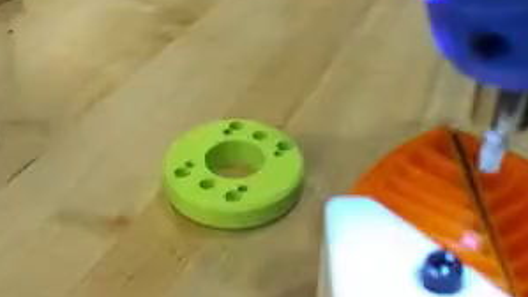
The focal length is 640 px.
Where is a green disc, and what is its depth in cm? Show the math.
Position in the image: (235, 161)
Endpoints: (163, 174), (302, 174)
Size in pixels = 302 - 163 = 139 px
Real size ≈ 8.6 cm
Distance from the camera = focal length · real size / size in pixels = 640 · 8.6 / 139 = 39.6 cm
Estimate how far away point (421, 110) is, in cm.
49.6
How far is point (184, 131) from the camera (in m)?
0.46
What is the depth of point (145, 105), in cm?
48.3
